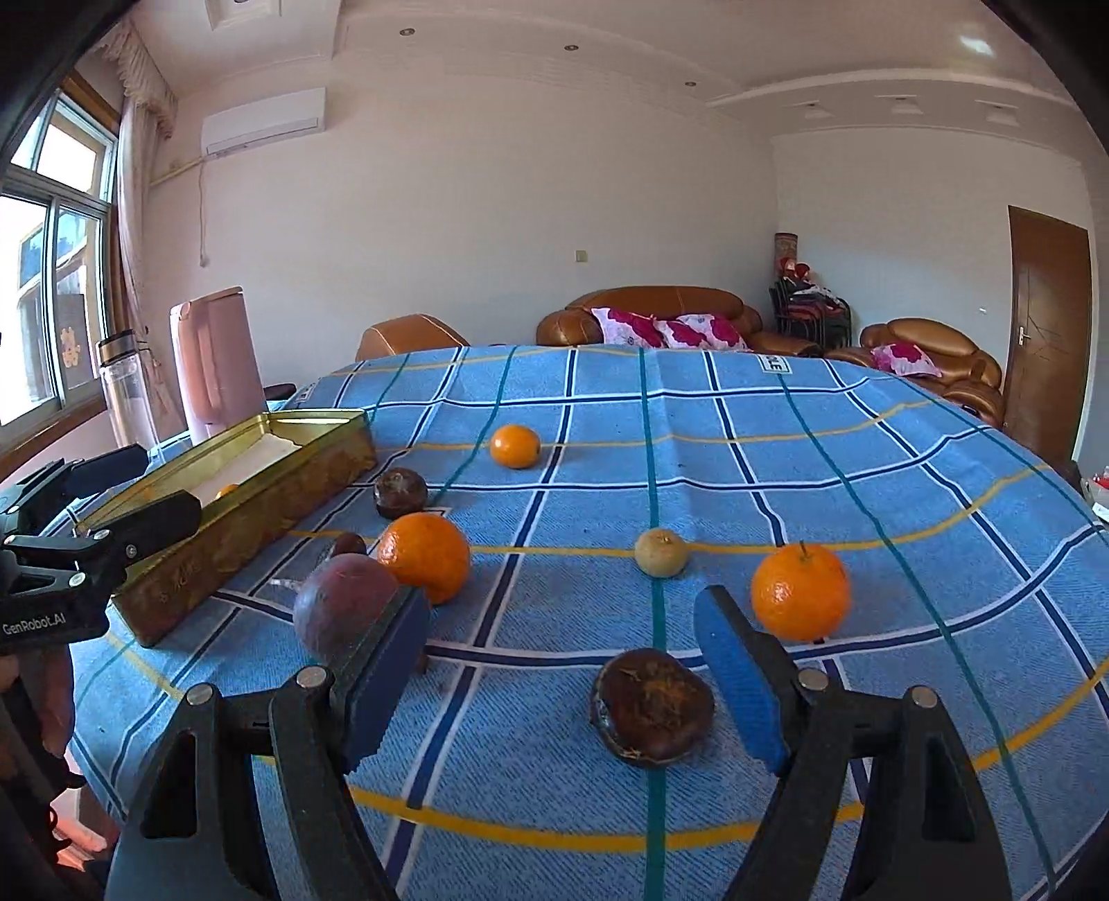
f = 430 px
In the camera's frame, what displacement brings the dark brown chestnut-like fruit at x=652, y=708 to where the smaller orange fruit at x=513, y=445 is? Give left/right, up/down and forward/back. 64 millimeters to the left, 96 millimeters up, 220 millimeters forward
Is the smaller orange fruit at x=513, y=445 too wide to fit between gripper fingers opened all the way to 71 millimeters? nope
